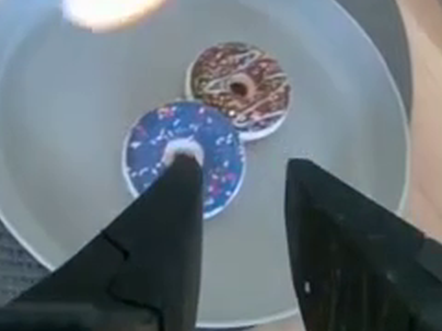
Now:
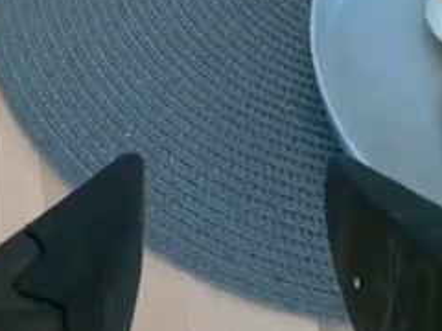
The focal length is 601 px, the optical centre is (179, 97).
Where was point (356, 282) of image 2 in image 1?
on the gripper
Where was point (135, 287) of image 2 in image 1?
on the gripper
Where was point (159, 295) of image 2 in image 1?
out of view
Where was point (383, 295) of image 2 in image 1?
on the gripper
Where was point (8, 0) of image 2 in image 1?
out of view
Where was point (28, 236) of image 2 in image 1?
on the gripper
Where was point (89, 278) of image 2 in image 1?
on the gripper
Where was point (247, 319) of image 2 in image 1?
out of view
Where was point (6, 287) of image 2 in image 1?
on the gripper
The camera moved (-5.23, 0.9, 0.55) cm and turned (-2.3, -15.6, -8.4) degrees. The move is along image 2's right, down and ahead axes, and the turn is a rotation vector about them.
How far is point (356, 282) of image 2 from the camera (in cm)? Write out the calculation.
Same point in image 1: it moves with the camera, so can't triangulate
Estimated depth ≈ 9.3 cm
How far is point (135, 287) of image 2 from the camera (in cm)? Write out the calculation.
Same point in image 1: it moves with the camera, so can't triangulate
Estimated depth ≈ 9.7 cm
